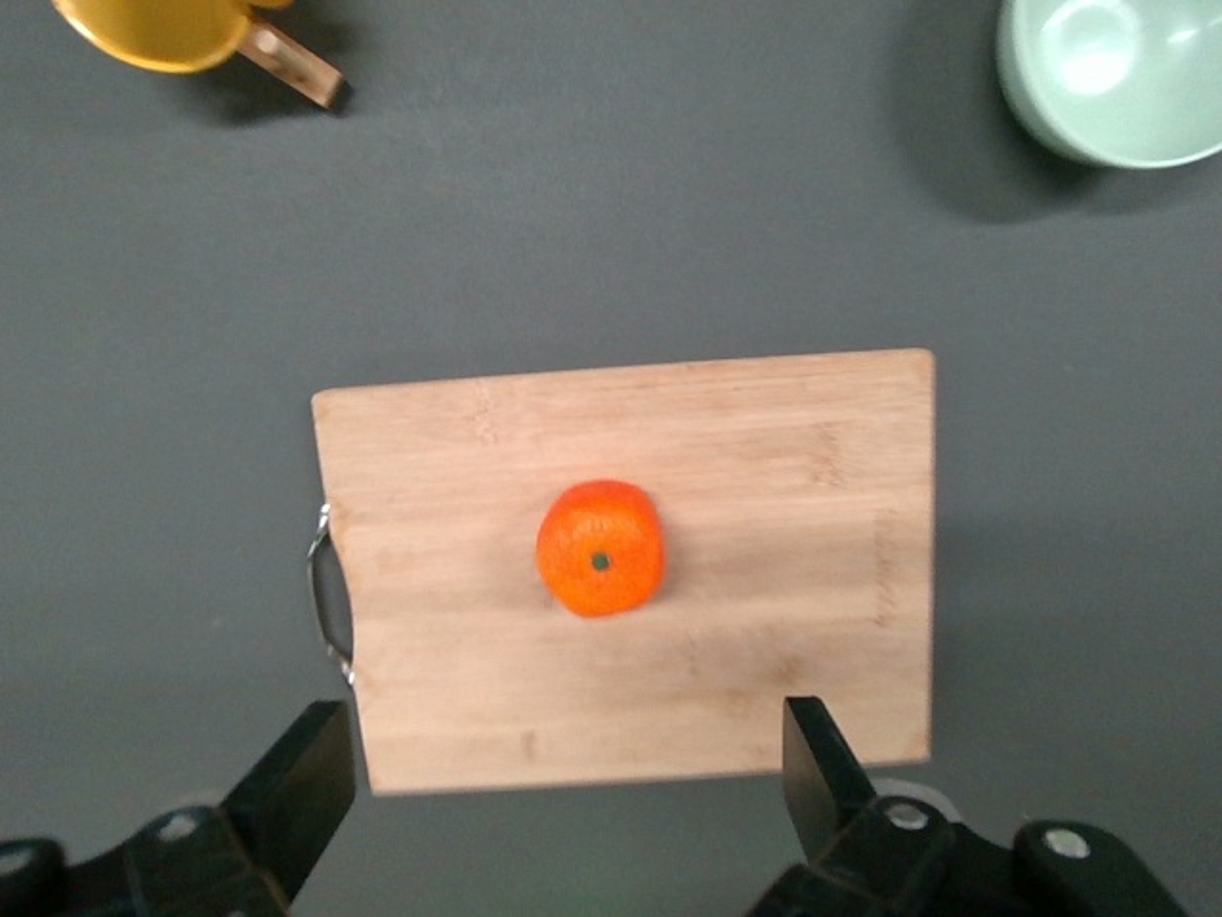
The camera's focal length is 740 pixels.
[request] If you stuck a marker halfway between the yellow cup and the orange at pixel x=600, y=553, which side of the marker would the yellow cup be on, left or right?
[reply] left
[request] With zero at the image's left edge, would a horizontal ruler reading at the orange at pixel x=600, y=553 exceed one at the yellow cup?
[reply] yes
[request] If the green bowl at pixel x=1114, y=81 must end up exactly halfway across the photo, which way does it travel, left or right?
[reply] left
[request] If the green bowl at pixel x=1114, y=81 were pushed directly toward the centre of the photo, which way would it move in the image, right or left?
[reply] left
